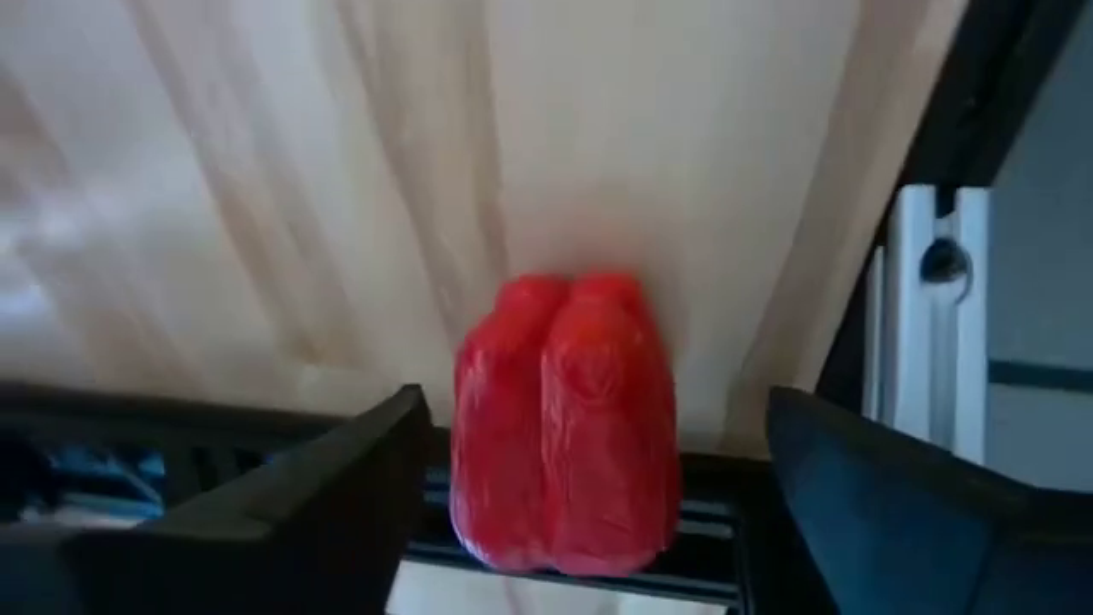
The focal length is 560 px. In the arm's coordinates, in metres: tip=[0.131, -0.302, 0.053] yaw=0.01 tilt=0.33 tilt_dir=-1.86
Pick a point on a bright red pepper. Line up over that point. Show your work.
Bright red pepper: at (564, 426)
Spot straight below the gripper: (604, 363)
Gap right in the image ≈ -0.007 m
Gap up in the image ≈ -0.012 m
Image right, in the arm's axes = (cos(yaw), sin(yaw)) = (cos(0.01), sin(0.01)) = (1.000, 0.010)
Image up, in the arm's axes = (-sin(yaw), cos(yaw)) = (-0.010, 1.000)
Move = gap right × image right + gap up × image up = -0.007 × (1.000, 0.010) + (-0.012) × (-0.010, 1.000) = (-0.007, -0.012) m
Target = tip + move = (0.131, -0.302) + (-0.007, -0.012) = (0.124, -0.314) m
Distance to move = √((-0.007)² + (-0.012)²) = 0.014 m
Lined up before the move (within 0.02 m)? 0.014 < 0.02, so yes
